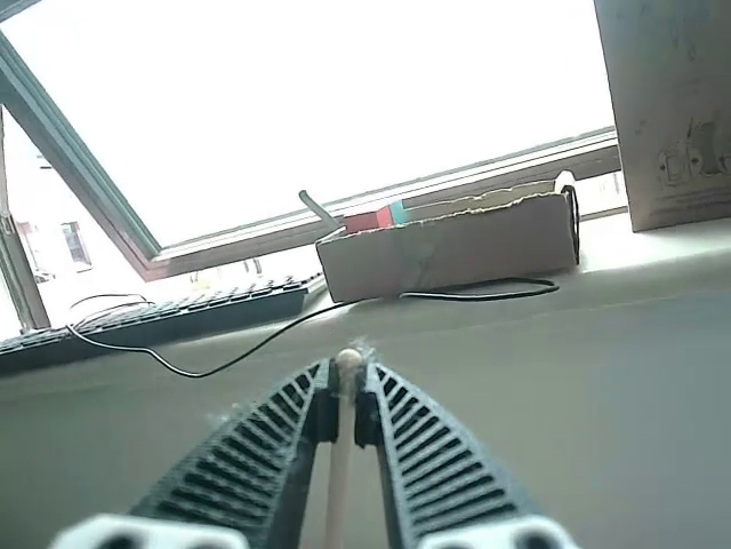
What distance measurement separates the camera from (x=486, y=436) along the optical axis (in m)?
0.414

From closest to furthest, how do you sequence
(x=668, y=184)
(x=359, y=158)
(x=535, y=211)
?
(x=535, y=211)
(x=668, y=184)
(x=359, y=158)

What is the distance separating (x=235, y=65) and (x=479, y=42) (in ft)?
1.084

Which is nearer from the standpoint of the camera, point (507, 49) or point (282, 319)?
point (282, 319)

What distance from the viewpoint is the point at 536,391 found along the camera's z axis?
1.277ft

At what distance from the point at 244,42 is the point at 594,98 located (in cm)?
46.8

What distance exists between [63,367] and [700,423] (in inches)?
21.38

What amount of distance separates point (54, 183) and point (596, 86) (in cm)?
82.0

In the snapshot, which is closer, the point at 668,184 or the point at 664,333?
the point at 664,333

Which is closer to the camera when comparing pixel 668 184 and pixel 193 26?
pixel 668 184

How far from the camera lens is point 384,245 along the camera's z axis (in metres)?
0.373

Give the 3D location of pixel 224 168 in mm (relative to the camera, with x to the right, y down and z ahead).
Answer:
(-243, -168, 813)

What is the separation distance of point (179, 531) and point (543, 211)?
0.299 metres

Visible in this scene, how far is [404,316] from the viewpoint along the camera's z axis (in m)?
0.378

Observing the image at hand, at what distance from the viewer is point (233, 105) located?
750mm

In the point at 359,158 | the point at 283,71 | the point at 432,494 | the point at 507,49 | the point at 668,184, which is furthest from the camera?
the point at 359,158

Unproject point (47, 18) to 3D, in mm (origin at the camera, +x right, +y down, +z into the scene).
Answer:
(-461, -357, 712)

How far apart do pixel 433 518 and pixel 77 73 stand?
87.6cm

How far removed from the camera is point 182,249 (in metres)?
0.889

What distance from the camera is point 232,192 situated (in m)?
0.838

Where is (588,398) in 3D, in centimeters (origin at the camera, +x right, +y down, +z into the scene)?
(15.5, 9.1, 38.1)

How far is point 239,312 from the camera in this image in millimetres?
431

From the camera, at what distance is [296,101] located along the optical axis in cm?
73.2
